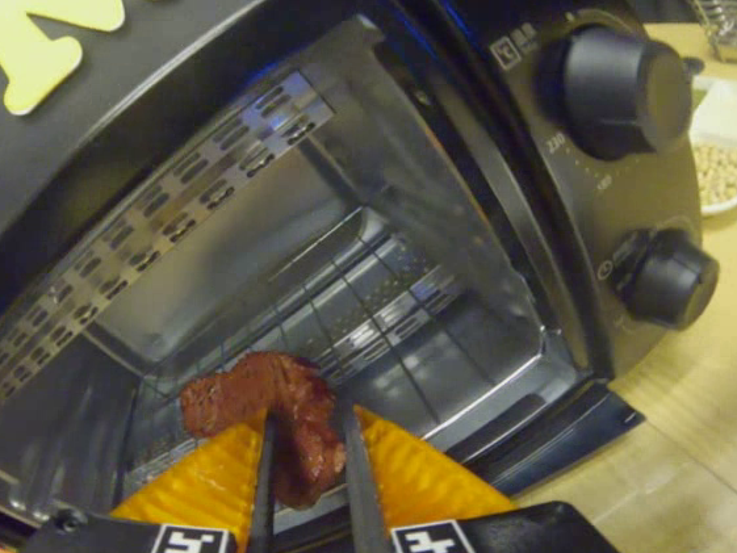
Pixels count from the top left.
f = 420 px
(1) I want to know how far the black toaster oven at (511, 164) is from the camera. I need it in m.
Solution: It's roughly 0.088 m from the lens.
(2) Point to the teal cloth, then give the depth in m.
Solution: I don't see any teal cloth in this image.
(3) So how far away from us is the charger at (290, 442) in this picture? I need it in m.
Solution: I don't see a charger.
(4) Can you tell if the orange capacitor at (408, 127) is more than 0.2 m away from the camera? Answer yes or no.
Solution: I don't see the orange capacitor anywhere in the frame.
